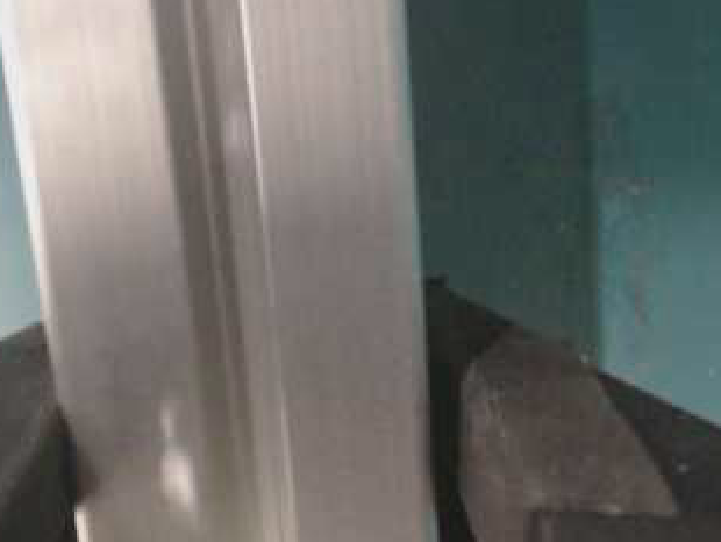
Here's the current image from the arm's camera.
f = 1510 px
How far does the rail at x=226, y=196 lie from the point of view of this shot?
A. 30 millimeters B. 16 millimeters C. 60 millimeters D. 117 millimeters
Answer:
D. 117 millimeters
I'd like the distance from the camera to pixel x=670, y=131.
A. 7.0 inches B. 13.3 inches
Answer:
A. 7.0 inches
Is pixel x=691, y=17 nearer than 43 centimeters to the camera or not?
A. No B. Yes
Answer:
B. Yes
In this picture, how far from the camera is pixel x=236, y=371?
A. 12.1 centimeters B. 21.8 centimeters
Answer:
A. 12.1 centimeters
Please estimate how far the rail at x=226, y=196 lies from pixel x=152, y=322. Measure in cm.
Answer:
1.1 centimeters
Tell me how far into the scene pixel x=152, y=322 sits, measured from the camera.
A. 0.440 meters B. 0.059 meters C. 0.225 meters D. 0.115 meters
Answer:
D. 0.115 meters
